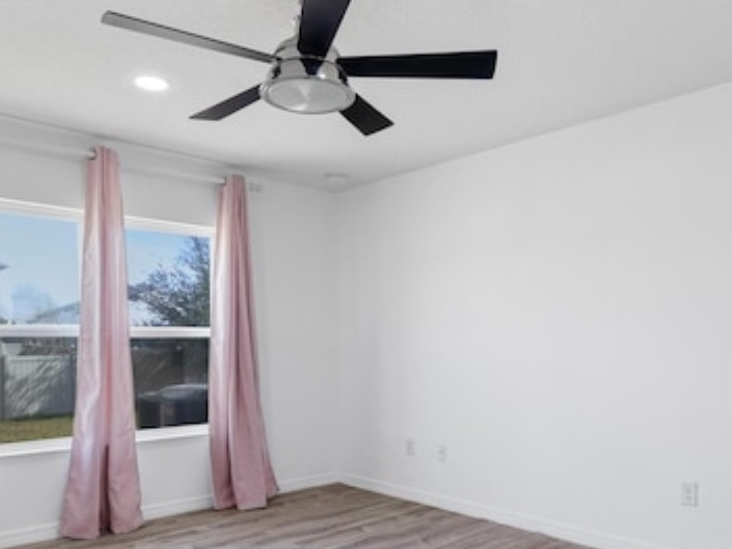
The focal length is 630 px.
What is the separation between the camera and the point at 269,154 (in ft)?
15.3

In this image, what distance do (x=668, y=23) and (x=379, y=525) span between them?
10.8ft

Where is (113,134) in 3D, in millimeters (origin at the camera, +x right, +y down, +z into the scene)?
(-1632, -891, 4268)

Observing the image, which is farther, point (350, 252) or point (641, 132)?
point (350, 252)

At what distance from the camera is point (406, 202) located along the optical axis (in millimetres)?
5097

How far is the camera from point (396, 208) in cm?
518

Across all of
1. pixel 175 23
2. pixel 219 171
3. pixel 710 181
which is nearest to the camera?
pixel 175 23

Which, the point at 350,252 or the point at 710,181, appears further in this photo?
the point at 350,252

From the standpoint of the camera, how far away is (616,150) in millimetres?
3749

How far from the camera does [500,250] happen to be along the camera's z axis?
4352 millimetres

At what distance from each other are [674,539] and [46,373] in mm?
3956

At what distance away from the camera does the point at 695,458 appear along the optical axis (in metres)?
3.21

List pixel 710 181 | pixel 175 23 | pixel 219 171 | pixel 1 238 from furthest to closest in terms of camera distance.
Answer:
pixel 219 171 → pixel 1 238 → pixel 710 181 → pixel 175 23

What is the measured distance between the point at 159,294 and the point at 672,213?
3540 mm

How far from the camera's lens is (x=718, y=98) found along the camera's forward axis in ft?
10.9

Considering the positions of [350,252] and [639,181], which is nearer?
[639,181]

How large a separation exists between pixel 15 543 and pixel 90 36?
9.66 feet

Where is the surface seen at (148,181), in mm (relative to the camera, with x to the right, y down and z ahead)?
(-1538, -639, 4635)

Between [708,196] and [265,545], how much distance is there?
3221mm

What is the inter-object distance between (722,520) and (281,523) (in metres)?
2.71

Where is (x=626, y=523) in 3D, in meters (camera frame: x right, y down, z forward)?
(1.51, 1.44, 3.44)

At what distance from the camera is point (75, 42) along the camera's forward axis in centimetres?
299

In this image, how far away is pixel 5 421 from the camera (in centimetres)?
397
